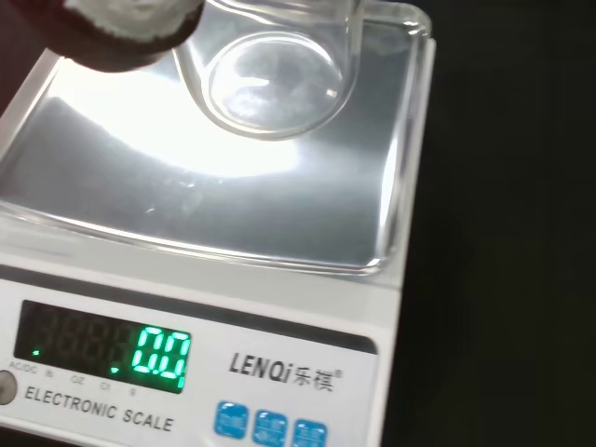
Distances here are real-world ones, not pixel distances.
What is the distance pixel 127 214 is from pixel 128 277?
2.7 centimetres

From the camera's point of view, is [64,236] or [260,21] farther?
[260,21]

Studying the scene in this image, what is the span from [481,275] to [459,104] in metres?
0.116

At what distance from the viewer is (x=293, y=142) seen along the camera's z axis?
0.261 m

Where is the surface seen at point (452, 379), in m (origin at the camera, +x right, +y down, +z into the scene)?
(0.074, 0.076, 0.281)

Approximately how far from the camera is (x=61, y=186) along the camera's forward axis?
25.0 centimetres

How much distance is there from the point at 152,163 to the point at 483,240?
0.181 metres

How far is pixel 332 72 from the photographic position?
0.281 meters

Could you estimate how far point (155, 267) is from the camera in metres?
0.244

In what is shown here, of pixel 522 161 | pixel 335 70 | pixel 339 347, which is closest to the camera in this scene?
pixel 339 347

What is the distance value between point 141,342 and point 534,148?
0.248 m

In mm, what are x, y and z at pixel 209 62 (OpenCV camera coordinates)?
(-46, -80, 284)

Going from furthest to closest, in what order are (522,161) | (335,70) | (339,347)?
1. (522,161)
2. (335,70)
3. (339,347)

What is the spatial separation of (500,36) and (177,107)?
23.3 cm

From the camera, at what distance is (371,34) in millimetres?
296

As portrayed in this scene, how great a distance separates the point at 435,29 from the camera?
0.388 m

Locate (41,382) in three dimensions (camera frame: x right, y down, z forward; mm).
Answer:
(-110, 67, 244)

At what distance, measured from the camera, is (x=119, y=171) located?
25.4cm

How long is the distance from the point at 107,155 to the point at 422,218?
6.75 inches

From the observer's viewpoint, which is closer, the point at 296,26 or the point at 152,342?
the point at 152,342

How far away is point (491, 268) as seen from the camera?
307 millimetres

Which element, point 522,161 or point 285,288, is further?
point 522,161

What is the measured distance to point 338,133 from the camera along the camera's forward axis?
264 mm
